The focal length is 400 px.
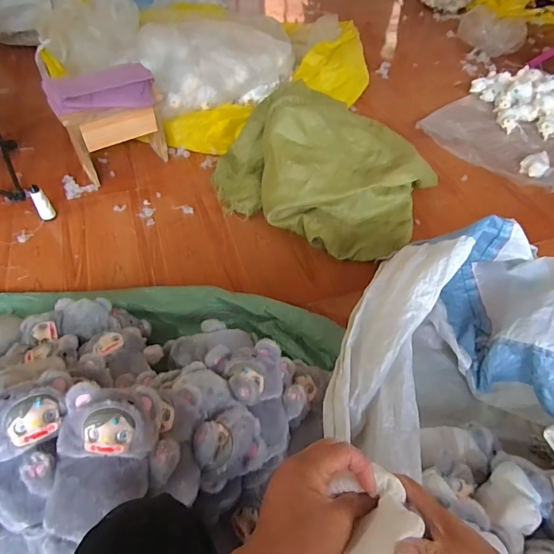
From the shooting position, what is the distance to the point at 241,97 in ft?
4.788

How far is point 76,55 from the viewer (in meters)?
1.437

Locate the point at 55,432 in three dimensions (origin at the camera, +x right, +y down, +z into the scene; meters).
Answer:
(-0.289, 0.203, 0.525)

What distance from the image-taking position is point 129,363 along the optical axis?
775 millimetres

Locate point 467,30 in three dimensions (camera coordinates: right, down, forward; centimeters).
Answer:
(93.0, -120.2, 196.4)

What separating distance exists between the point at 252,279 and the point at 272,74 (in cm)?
88.2

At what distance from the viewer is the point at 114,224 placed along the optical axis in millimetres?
1171

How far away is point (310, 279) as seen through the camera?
3.471ft

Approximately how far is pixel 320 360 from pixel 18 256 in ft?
2.824

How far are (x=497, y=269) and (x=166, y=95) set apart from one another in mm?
1103

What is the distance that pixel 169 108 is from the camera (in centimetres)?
132.2

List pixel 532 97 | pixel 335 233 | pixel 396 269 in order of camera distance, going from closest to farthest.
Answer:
pixel 396 269
pixel 335 233
pixel 532 97

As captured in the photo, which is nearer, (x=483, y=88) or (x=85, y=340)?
(x=85, y=340)

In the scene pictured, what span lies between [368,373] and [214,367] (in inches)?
10.59

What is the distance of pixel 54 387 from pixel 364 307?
1.780 ft

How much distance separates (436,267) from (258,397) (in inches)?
16.43

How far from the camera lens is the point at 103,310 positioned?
2.838 feet

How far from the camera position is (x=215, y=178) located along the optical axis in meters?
1.315

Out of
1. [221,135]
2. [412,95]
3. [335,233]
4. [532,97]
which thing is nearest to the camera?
[335,233]

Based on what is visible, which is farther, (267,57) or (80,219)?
(267,57)

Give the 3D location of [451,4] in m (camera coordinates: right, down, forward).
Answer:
(0.976, -1.520, 2.247)

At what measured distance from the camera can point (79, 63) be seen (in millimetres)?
1449

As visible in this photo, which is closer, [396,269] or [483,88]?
[396,269]
